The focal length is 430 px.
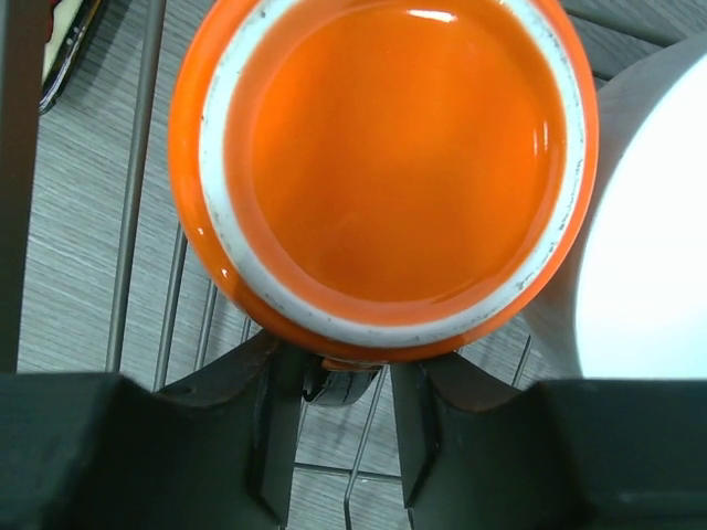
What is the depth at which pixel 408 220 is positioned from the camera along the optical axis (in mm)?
92

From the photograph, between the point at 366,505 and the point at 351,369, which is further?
the point at 366,505

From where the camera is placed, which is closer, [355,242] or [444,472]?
[444,472]

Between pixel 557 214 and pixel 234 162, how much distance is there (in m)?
0.066

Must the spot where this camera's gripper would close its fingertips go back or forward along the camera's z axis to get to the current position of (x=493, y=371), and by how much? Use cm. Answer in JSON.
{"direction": "forward", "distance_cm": 6.6}

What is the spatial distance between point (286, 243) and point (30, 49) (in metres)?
0.051

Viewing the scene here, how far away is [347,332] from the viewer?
0.288ft

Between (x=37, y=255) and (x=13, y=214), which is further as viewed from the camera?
(x=37, y=255)

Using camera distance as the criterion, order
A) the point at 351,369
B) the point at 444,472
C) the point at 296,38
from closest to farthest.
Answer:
the point at 444,472 < the point at 296,38 < the point at 351,369

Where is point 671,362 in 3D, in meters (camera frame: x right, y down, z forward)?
(0.089, 0.028, 0.121)

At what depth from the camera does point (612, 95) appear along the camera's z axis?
108mm

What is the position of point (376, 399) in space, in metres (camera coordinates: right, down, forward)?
(0.010, 0.065, 0.209)

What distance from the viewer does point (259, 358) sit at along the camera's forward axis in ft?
0.308

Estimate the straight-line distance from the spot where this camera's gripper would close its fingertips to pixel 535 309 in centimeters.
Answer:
6.0

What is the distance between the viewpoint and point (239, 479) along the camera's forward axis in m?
0.062

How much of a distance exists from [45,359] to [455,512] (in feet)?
0.648

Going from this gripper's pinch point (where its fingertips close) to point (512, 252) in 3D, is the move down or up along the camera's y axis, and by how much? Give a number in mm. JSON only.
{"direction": "up", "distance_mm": 21}

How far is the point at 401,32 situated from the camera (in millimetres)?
83

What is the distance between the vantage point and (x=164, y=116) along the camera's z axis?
0.559 ft

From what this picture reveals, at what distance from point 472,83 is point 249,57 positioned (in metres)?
0.044

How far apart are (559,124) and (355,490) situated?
204mm

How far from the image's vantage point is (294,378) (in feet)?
0.357

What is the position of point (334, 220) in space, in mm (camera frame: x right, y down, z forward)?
(-4, -9, 88)

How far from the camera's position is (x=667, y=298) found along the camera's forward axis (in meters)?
0.112

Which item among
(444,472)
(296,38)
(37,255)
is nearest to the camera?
(444,472)

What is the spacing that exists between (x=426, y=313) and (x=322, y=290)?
0.076ft

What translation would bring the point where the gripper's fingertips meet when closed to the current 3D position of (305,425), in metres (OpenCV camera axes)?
(-0.021, 0.061, 0.061)
